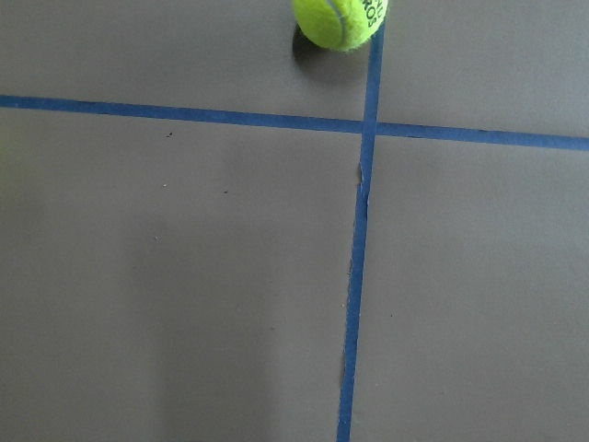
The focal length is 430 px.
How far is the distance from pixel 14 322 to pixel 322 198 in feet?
0.897

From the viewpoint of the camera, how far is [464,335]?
13.25 inches

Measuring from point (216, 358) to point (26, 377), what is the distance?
15.9 cm

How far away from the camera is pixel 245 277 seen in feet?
1.125

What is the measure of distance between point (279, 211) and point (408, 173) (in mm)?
107

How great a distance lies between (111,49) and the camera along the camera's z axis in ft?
1.139

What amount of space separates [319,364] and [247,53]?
256mm

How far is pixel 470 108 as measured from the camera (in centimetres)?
33.6

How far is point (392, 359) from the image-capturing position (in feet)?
1.110

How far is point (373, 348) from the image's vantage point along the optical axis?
1.112 ft

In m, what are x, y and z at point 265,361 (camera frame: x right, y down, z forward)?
(-0.024, 0.114, 0.342)

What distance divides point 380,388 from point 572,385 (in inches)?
5.94

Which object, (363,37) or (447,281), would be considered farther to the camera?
(447,281)

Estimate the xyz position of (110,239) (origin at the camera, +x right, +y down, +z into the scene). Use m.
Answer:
(-0.151, 0.017, 0.347)

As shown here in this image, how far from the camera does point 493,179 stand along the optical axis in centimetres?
33.6

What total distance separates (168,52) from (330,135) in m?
0.148

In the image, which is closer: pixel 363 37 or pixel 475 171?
pixel 363 37

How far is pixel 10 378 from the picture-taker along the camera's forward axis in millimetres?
350

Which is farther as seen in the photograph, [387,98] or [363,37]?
[387,98]

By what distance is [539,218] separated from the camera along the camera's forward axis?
33.4cm

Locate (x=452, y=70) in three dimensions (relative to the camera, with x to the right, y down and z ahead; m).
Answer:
(0.124, -0.118, 0.337)
